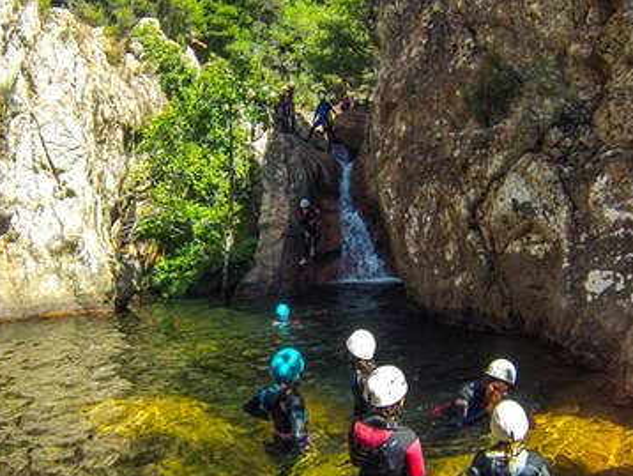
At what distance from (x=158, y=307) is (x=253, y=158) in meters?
6.57

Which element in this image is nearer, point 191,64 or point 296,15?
point 191,64

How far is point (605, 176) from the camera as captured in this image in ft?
40.4

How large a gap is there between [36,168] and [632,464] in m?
19.0

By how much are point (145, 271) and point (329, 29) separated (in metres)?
12.8

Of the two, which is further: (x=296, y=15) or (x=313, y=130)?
(x=296, y=15)

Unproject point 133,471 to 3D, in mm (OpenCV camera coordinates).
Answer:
(-2114, 2692, 8421)

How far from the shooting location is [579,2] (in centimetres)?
1333

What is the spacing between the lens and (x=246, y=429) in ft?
31.8

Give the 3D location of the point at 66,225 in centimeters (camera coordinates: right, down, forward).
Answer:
(-733, -34, 2190)

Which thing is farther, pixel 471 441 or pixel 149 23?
pixel 149 23

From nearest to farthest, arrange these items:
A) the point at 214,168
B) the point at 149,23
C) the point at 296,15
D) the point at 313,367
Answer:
the point at 313,367
the point at 214,168
the point at 149,23
the point at 296,15

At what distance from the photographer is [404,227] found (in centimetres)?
1659

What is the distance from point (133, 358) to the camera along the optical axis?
48.0 feet

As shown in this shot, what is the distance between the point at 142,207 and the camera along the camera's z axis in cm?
2477

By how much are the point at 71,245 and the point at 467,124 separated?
12447mm

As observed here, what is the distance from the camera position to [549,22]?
13731mm

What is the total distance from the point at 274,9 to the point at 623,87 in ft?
100

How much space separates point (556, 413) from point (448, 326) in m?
6.03

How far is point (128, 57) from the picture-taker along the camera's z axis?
93.9ft

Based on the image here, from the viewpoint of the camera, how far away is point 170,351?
15.2m

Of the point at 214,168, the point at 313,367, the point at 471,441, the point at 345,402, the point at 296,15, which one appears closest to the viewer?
the point at 471,441

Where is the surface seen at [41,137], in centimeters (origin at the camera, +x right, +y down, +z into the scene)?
(-820, -297, 2248)
